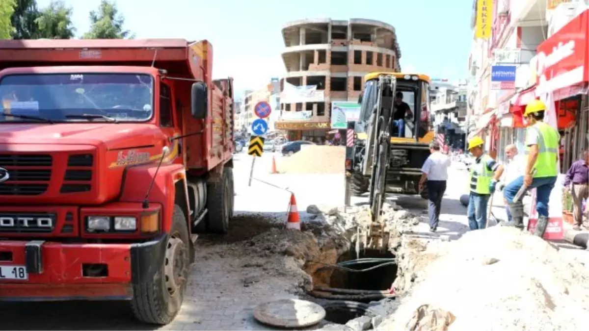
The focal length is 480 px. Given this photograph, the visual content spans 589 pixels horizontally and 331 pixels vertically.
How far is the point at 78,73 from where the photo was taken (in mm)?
4949

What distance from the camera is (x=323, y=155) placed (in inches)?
912

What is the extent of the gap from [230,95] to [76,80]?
4.23 meters

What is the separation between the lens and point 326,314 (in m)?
5.38

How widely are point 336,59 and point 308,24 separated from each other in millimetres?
5487

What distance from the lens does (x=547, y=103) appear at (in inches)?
372

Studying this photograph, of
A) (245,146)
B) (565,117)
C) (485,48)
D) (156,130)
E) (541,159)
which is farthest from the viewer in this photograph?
(245,146)

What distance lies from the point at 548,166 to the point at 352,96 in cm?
4924

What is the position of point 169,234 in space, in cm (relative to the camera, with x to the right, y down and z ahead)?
(-107, 59, 408)

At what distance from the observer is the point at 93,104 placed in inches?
189

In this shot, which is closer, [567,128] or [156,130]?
[156,130]

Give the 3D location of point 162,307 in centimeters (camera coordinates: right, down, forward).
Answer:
(-115, 123, 415)

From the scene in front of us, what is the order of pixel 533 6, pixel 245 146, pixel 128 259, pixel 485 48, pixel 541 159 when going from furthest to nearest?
pixel 245 146
pixel 485 48
pixel 533 6
pixel 541 159
pixel 128 259

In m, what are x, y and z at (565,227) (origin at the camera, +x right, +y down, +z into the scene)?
(4.79, 1.10, 8.45)

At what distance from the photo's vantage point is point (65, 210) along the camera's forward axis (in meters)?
3.69

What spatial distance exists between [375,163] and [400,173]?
116 inches

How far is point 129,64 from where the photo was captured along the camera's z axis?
5547 millimetres

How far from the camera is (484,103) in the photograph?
106ft

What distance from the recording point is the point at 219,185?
7789 millimetres

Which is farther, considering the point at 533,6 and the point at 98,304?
the point at 533,6

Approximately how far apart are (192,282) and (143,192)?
2.02 meters

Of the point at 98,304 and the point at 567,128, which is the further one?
the point at 567,128

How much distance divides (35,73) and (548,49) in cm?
970
